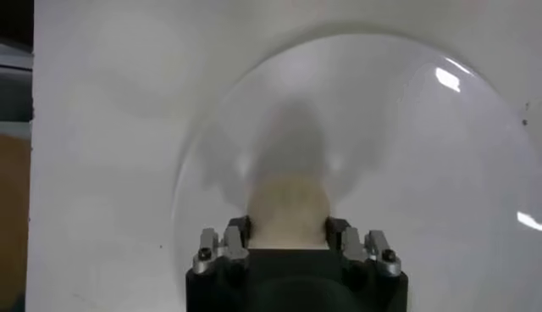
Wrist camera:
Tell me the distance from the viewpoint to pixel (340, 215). I'd estimate 24.9 cm.
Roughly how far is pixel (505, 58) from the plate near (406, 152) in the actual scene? It's about 13.1 cm.
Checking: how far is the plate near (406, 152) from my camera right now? Somewhere near 25.0 cm.
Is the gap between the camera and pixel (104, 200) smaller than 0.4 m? yep
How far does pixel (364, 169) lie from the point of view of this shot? Estimated at 24.9 cm.
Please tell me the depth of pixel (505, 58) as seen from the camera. Pixel (505, 58) sits about 25.8 cm away.
